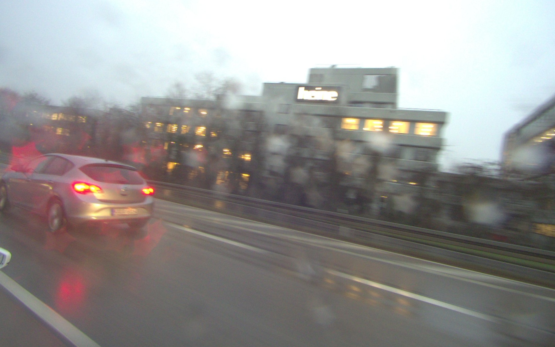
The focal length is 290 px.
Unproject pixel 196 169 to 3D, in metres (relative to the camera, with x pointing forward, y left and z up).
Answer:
(39.43, 11.29, 1.64)

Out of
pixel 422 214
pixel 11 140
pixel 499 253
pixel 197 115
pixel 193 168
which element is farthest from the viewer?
pixel 11 140

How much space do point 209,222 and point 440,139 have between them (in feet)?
132

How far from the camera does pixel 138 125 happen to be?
4557cm

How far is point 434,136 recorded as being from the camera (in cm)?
4041

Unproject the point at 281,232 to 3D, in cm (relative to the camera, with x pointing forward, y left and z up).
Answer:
(892, -8, -153)

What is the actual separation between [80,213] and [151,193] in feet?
3.78

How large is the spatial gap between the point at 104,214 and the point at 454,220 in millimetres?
25991

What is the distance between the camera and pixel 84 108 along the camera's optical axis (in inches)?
1708

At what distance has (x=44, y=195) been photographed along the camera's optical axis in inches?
215

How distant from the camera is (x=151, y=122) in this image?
134 feet

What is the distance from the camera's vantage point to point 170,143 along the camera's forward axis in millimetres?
40036

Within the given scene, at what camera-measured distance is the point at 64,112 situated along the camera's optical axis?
149 ft

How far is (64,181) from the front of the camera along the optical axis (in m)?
5.20

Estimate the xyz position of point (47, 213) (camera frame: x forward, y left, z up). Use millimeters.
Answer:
(5466, 4423, -601)

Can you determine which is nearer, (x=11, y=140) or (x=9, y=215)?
(x=9, y=215)

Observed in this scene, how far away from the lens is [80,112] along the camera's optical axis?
142 ft

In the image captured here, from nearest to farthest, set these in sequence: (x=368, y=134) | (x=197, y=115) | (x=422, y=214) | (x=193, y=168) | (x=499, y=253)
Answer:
(x=499, y=253) < (x=422, y=214) < (x=193, y=168) < (x=368, y=134) < (x=197, y=115)

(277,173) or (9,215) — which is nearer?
(9,215)

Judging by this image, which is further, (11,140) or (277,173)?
(11,140)

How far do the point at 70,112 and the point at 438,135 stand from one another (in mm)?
54267

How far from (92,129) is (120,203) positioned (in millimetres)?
49767

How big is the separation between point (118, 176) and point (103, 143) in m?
44.0
